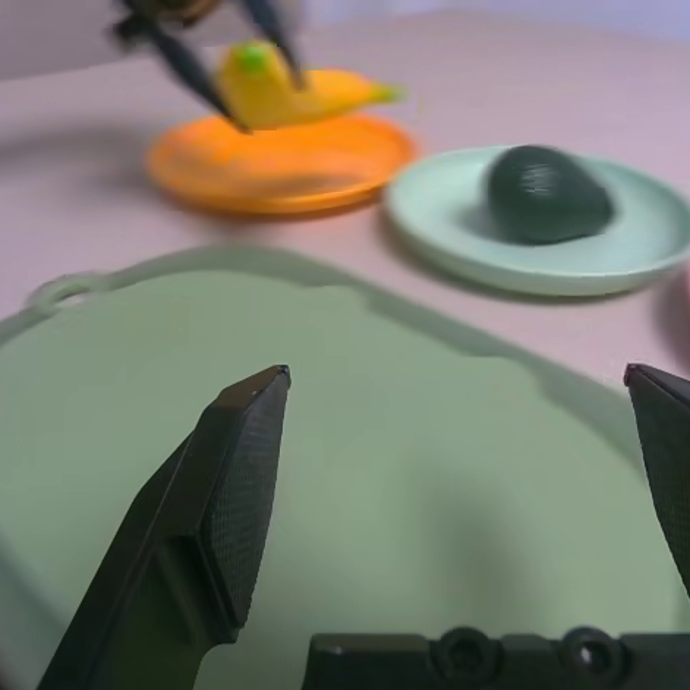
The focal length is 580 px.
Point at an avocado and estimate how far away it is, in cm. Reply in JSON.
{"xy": [542, 197], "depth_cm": 30.9}
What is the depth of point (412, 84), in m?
0.623
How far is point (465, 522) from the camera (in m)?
0.196
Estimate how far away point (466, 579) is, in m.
0.179
